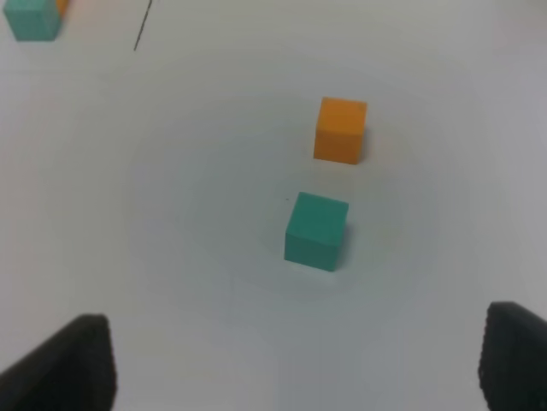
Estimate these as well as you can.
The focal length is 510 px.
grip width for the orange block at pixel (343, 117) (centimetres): 4.1
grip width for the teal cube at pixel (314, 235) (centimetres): 4.2
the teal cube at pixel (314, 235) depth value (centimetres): 37.8
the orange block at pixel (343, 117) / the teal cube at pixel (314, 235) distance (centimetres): 12.6
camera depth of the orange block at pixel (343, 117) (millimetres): 450
